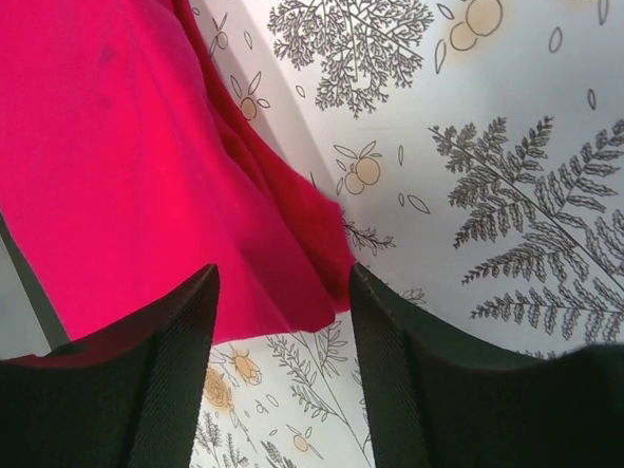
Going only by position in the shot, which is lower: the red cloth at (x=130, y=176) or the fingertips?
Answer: The fingertips
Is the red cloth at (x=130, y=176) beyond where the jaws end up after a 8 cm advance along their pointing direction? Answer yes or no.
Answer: No
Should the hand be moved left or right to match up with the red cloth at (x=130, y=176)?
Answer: left
